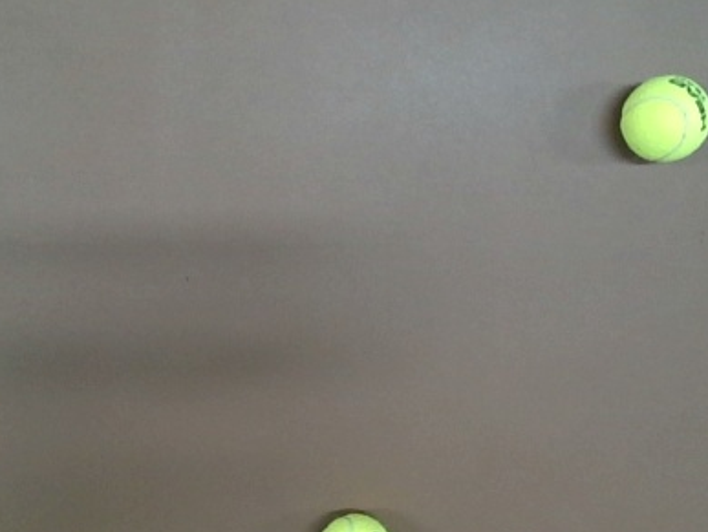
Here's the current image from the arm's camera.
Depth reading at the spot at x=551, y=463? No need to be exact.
26 in
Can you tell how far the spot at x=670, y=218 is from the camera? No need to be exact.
24 in
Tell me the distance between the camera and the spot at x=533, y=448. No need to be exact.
26 in
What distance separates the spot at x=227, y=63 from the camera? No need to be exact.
23 in
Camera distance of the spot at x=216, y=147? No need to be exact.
23 in
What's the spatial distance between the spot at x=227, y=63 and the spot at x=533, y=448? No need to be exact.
17 in
